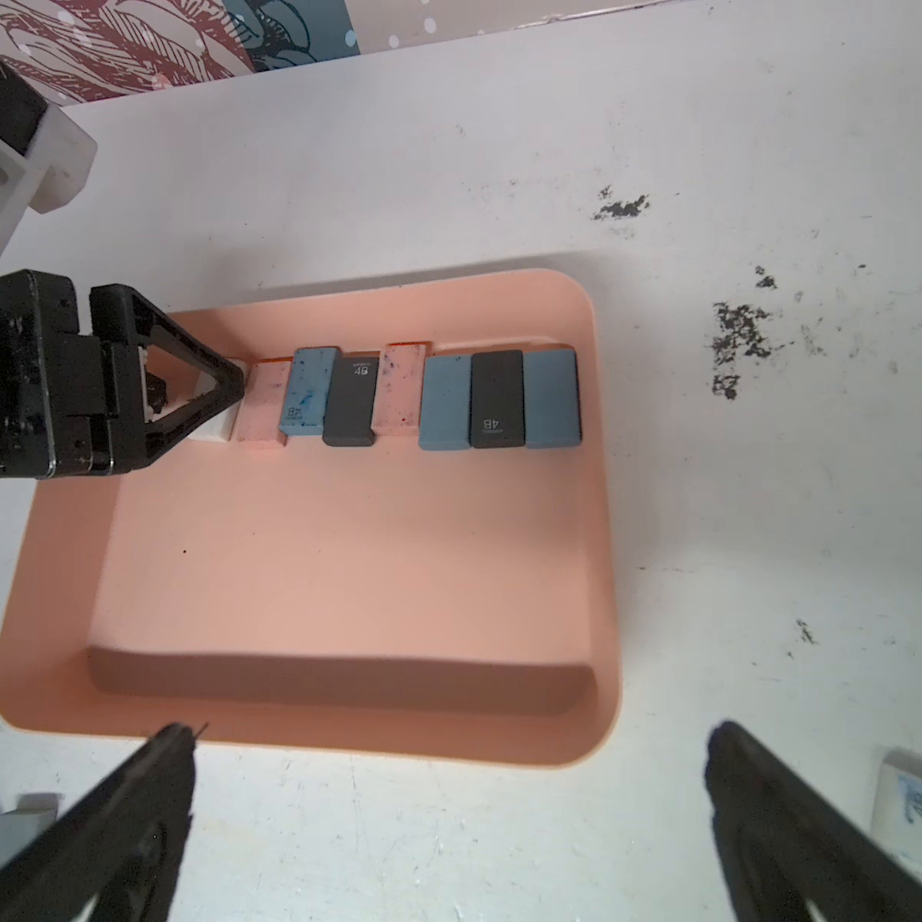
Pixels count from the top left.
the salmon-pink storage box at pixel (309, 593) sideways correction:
left: 3 inches
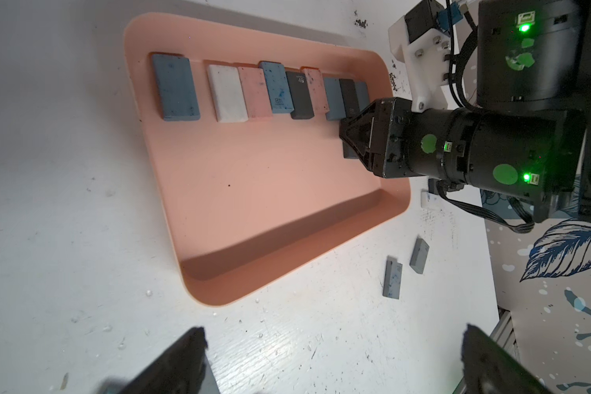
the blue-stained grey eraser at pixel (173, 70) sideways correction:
left: 5 inches
